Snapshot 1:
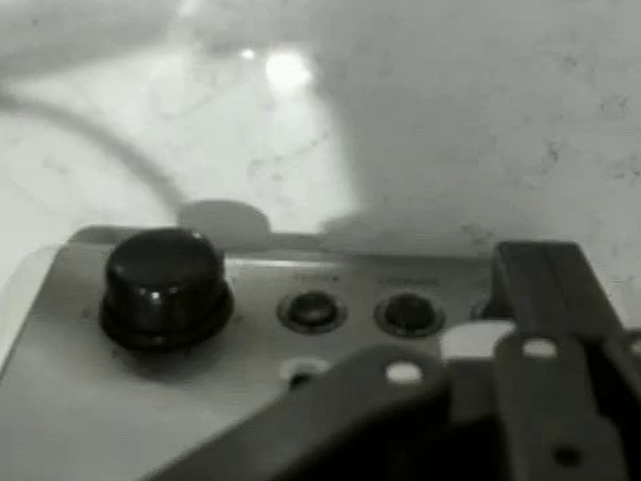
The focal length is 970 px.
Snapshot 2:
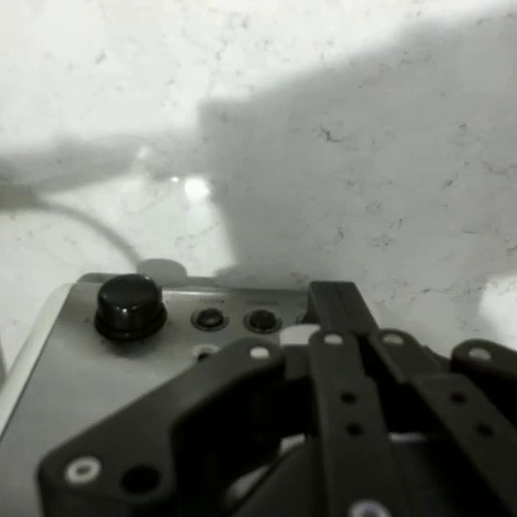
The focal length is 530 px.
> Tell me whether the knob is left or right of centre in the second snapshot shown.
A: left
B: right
A
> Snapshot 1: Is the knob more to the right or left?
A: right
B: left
B
